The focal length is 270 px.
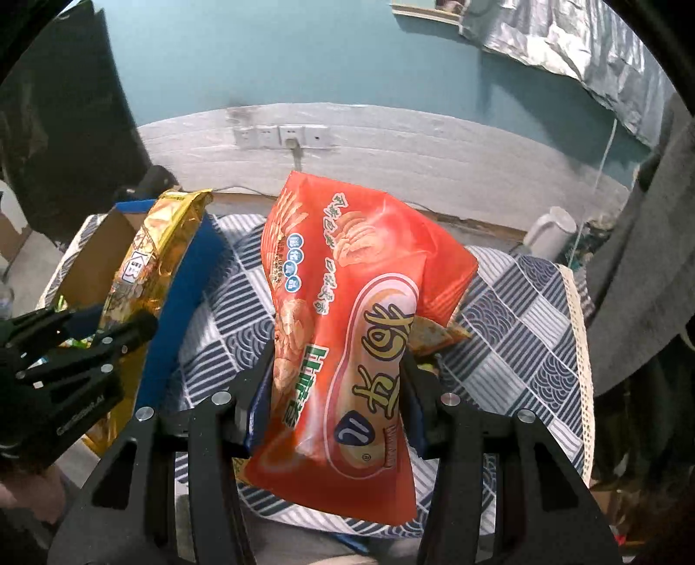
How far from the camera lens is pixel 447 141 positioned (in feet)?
2.250

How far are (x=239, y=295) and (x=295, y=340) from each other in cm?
28.9

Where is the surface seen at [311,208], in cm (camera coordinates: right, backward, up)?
(-1.0, -10.6, 3.0)

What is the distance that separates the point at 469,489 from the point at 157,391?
1.165 feet

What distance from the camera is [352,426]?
0.081 meters

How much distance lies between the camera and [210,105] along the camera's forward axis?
0.696 metres

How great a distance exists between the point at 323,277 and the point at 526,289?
411 mm

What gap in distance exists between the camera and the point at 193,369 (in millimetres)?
293

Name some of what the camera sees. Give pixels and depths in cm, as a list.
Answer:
- white kettle (552, 237): 66.0 cm
- red chip bag (348, 343): 9.0 cm

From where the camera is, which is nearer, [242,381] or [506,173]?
[242,381]

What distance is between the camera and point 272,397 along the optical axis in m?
0.088

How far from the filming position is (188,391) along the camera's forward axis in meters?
0.275

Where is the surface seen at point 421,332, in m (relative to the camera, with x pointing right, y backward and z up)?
(0.093, -0.281, -0.056)

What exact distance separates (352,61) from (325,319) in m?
0.756

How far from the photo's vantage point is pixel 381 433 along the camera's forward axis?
82mm

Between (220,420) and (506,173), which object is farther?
(506,173)

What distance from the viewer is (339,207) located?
10.7cm

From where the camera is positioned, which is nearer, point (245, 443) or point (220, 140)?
point (245, 443)
